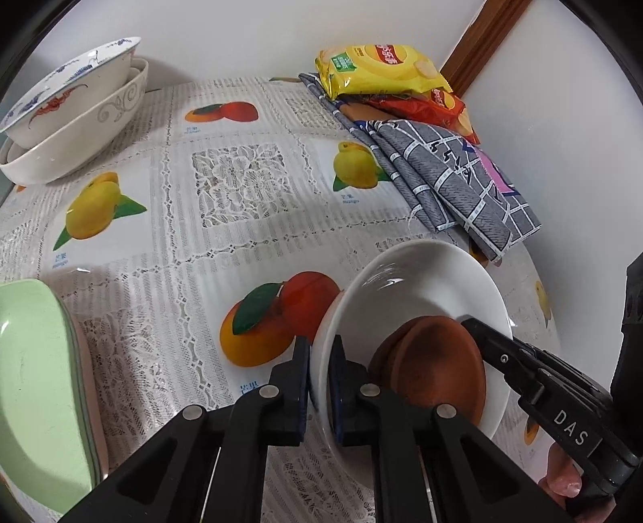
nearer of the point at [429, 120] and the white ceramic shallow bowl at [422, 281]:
the white ceramic shallow bowl at [422, 281]
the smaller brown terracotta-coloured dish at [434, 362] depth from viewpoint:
12 cm
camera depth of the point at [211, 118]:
21 cm
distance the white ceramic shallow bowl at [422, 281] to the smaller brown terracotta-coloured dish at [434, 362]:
5 cm
